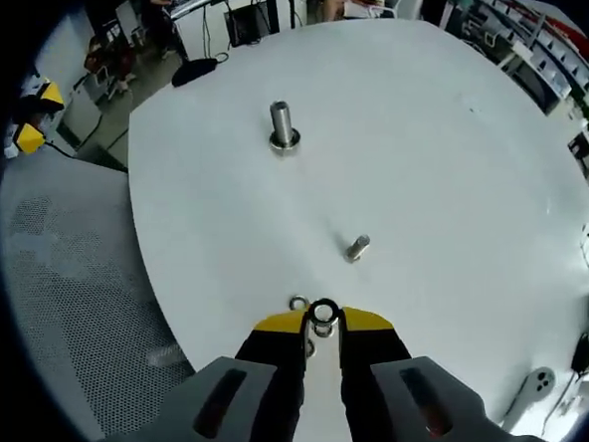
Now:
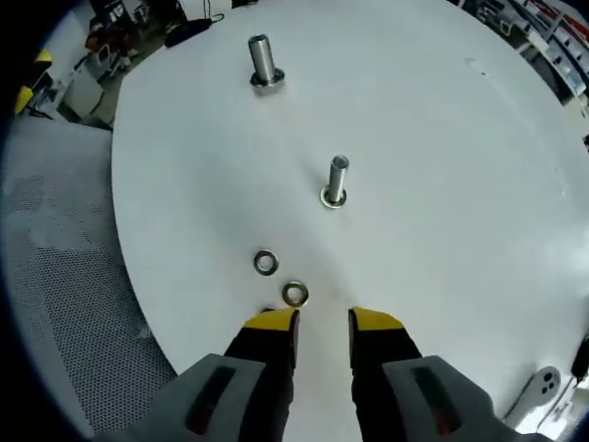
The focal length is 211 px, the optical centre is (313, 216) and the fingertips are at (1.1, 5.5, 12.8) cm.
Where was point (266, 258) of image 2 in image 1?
[299, 301]
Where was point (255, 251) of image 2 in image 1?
[289, 297]
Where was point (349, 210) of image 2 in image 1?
[367, 261]
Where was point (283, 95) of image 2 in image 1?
[299, 154]
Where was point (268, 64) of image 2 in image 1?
[287, 129]
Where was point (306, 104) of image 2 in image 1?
[322, 164]
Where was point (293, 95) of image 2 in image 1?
[308, 153]
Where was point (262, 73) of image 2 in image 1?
[281, 136]
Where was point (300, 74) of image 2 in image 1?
[314, 128]
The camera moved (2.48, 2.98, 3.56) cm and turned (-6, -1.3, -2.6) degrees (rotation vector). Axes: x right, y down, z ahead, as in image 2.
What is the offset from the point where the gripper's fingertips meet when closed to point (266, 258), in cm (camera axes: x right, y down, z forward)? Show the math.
Match in image 1: (299, 301)
Lens distortion: small
With the camera's turn undone = (299, 301) rotated by (6, 1.3, 2.6) degrees = (301, 276)
Disparity in x = 301 - 266 = 35 px
Pixels from centre = 301 - 313 = -12 px
Depth = (focal length * move right - pixels from centre * move ahead) / disparity = (211 * 2.48 - (-12) * 3.56) / 35 = (523.28 - (-42.72)) / 35 = 566 / 35 = 16.2 cm
Right of the camera = (x - centre x) * depth / focal length = (266 - 313) * 16.2 / 211 = -3.6 cm
Down from the camera = (y - centre y) * depth / focal length = (258 - 216) * 16.2 / 211 = 3.2 cm
Offset = (right, down, depth) - fingertips = (-3.6, 3.2, 16.2) - (1.1, 5.5, 12.8) = (-4.7, -2.3, 3.4) cm
Would closing now pinch that exact spot? no
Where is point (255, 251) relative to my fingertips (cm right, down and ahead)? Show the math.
Match in image 1: (289, 297)
Lens distortion: small
With the camera's turn undone = (289, 297) rotated by (6, 1.3, 2.6) degrees = (292, 271)
Disparity in x = 292 - 255 = 37 px
Pixels from centre = 292 - 313 = -21 px
Depth = (focal length * move right - pixels from centre * move ahead) / disparity = (211 * 2.48 - (-21) * 3.56) / 37 = (523.28 - (-74.76)) / 37 = 598.04 / 37 = 16.2 cm
Right of the camera = (x - centre x) * depth / focal length = (255 - 313) * 16.2 / 211 = -4.5 cm
Down from the camera = (y - centre y) * depth / focal length = (251 - 216) * 16.2 / 211 = 2.7 cm
Offset = (right, down, depth) - fingertips = (-4.5, 2.7, 16.2) - (1.1, 5.5, 12.8) = (-5.6, -2.8, 3.4) cm
Would closing now pinch that exact spot? no
